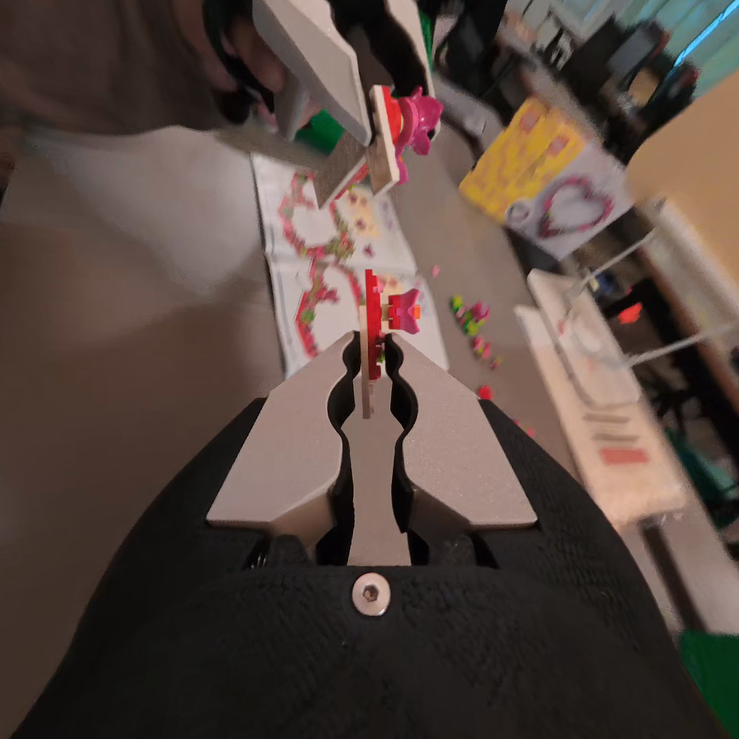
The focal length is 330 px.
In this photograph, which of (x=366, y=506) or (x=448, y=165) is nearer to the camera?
(x=366, y=506)

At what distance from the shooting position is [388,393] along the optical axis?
296 mm

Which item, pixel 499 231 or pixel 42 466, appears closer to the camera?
pixel 42 466

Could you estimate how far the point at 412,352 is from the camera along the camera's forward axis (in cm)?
11.7

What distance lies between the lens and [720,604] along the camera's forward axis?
0.390m

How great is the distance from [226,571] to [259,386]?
0.643 feet

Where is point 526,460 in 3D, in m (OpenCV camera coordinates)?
(0.036, 0.021, 0.076)

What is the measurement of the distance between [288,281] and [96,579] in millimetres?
230

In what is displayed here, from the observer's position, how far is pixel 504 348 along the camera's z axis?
407 mm

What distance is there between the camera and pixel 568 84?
316.1cm

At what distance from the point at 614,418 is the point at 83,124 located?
629mm

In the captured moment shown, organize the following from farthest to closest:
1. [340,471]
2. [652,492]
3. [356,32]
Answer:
[652,492]
[356,32]
[340,471]

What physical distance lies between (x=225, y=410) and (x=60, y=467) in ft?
0.277

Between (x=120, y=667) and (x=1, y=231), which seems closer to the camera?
(x=120, y=667)

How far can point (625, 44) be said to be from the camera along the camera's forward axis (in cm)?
266.1

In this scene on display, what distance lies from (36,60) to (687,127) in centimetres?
59.4

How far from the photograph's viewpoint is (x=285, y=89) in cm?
15.1

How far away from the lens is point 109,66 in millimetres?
198

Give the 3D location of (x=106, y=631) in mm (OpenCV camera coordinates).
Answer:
(-39, 39, 51)

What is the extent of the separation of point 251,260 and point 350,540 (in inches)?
9.35

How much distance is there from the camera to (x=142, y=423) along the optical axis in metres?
0.202

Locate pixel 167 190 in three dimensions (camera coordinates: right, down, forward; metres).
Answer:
(-0.168, -0.150, 0.277)

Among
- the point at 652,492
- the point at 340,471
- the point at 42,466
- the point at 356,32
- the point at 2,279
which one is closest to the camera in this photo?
the point at 340,471
